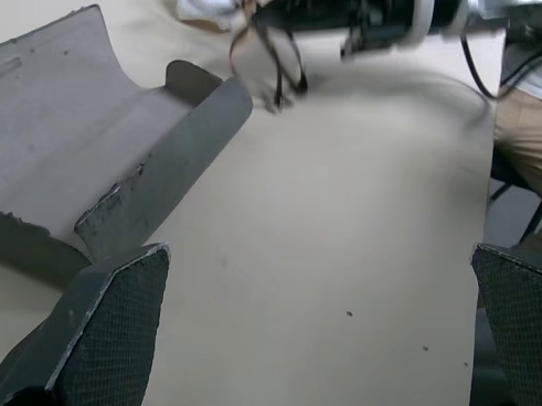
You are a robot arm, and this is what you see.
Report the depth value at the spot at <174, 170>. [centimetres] 19.7 centimetres
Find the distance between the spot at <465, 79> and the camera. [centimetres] 40.3 centimetres
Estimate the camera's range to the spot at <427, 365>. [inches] 7.0 inches
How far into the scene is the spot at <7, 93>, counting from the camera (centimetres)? 21.1 centimetres
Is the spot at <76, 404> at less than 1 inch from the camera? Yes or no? No
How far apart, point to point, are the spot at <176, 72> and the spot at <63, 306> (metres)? 0.215 metres
